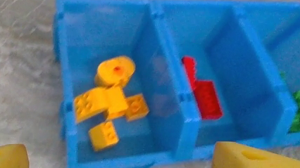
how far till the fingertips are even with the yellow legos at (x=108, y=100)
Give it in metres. Counting only the direction the gripper points, the yellow legos at (x=108, y=100) is ahead of the jaw tips by 0.272 m.
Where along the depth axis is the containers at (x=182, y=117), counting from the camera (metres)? The range from the camera to the containers at (x=182, y=117) is 0.339 m.
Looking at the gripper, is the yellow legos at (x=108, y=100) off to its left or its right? Relative to my fingers, the yellow legos at (x=108, y=100) is on my left.
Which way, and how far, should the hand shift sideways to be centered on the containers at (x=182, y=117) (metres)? Measured left/right from the fingertips, the containers at (x=182, y=117) sits 0.079 m to the right.
